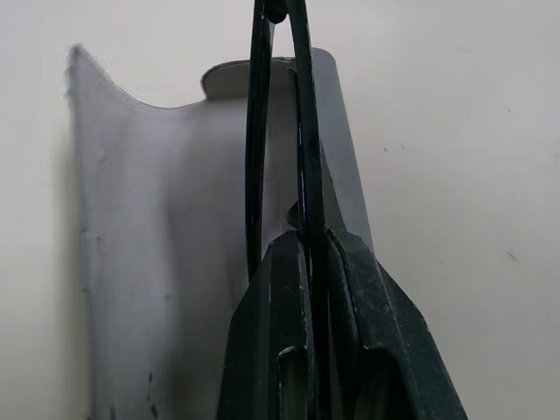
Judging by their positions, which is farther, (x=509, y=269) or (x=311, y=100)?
(x=509, y=269)

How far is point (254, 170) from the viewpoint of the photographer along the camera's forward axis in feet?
0.353

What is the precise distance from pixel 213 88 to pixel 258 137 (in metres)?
0.064

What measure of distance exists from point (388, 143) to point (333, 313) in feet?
0.352

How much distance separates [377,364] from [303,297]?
17 millimetres

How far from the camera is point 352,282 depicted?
0.068 m

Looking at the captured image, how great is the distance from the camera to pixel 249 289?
0.069m

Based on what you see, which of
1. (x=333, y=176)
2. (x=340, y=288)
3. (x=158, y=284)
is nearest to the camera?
(x=340, y=288)

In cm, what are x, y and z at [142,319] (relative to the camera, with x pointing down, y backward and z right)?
(3.4, -10.8, -4.3)

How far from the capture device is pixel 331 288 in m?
0.072

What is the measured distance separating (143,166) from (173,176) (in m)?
0.012

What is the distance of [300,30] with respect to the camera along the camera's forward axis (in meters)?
0.087

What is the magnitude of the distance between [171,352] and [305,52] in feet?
0.315

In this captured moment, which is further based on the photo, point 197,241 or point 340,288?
point 197,241

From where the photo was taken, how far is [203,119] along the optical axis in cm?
15.4

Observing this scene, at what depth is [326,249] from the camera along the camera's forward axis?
8.2 cm

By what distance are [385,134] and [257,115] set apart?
7.4 centimetres

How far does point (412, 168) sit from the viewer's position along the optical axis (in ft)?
0.498

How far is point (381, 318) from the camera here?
0.203ft

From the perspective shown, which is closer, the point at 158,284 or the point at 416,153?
the point at 158,284

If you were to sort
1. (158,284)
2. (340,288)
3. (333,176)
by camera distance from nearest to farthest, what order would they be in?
1. (340,288)
2. (158,284)
3. (333,176)

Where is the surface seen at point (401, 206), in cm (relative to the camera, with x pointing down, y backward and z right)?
(-0.2, -14.6, 5.2)

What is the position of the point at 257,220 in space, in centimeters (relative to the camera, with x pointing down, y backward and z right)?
(0.3, -10.7, -0.7)
